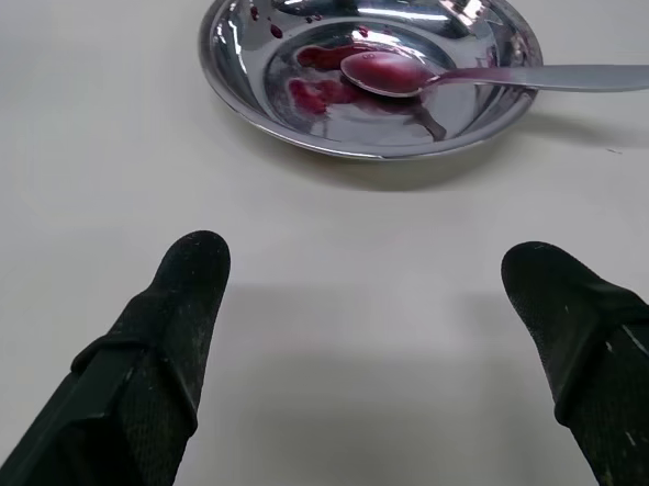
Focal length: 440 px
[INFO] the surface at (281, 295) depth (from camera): 13.5 cm
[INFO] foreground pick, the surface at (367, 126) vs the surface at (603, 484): the surface at (603, 484)
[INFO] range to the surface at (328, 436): 10.7 cm
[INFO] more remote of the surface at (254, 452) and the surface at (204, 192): the surface at (204, 192)
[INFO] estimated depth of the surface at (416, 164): 18.2 cm
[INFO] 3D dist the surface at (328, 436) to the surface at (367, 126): 13.3 cm
